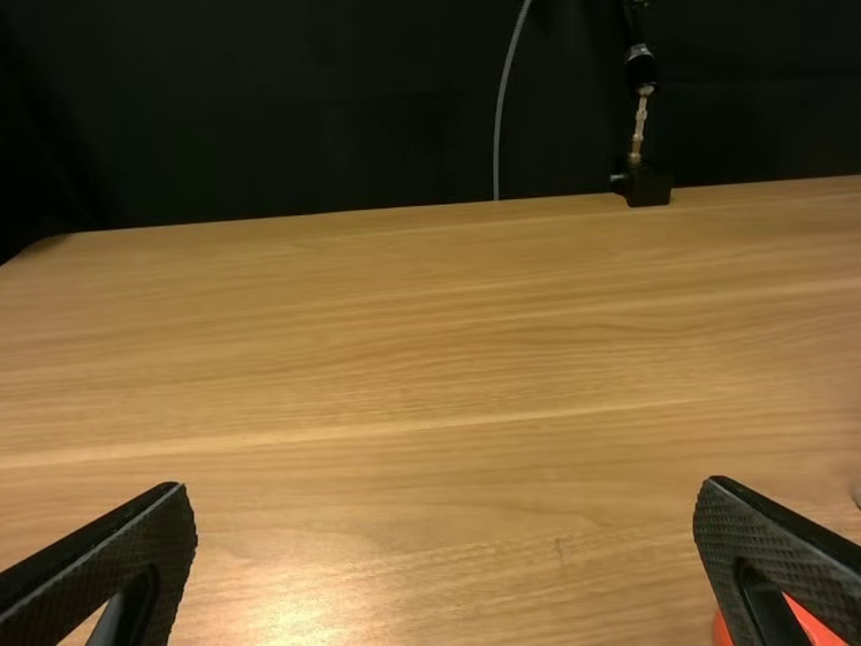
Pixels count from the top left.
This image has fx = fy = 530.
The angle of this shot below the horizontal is 34°.
